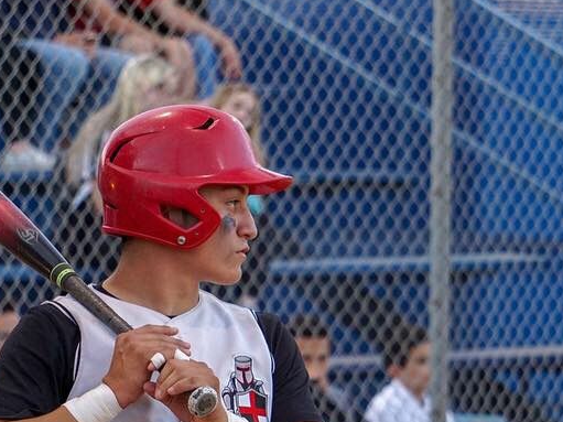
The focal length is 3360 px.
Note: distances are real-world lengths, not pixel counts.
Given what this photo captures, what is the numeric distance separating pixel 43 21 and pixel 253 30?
4173mm

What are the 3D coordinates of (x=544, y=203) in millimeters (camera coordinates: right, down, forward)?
(1456, -43, 18551)

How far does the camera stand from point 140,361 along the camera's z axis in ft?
16.6

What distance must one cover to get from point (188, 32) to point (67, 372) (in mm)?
10723

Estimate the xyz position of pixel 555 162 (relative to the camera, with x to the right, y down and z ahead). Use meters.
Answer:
(1.56, -0.27, 19.04)

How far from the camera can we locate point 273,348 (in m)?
5.74

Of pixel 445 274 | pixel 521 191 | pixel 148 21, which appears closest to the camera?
pixel 445 274

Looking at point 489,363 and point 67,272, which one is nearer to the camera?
point 67,272

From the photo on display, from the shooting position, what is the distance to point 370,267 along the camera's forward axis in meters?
16.2

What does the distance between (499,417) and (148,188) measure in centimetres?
1030

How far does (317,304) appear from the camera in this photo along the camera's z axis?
670 inches

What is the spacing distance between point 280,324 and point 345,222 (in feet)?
43.2

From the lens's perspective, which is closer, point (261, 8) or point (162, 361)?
point (162, 361)

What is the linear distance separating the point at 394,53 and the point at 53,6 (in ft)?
16.3

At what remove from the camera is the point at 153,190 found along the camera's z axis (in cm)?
535

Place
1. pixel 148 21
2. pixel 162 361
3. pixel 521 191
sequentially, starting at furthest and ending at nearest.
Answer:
pixel 521 191, pixel 148 21, pixel 162 361

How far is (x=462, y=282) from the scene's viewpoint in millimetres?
17558

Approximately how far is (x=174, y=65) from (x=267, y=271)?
3.64 ft

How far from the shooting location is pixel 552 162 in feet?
62.5

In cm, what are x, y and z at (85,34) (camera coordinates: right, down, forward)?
(-86, -77, 1471)

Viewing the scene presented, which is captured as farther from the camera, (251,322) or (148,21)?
(148,21)

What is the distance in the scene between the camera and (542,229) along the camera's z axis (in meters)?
18.6

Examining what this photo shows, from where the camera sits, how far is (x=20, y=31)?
587 inches
